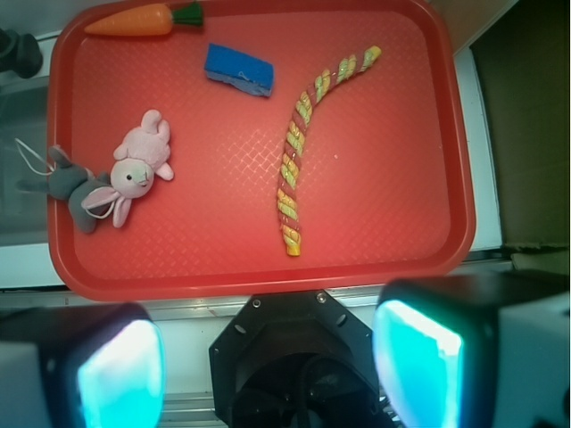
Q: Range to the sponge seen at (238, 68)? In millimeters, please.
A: 277 millimeters.
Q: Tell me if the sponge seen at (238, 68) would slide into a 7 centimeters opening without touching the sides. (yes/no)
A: Yes.
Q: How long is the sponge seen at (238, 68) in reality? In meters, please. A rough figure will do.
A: 0.07 meters.
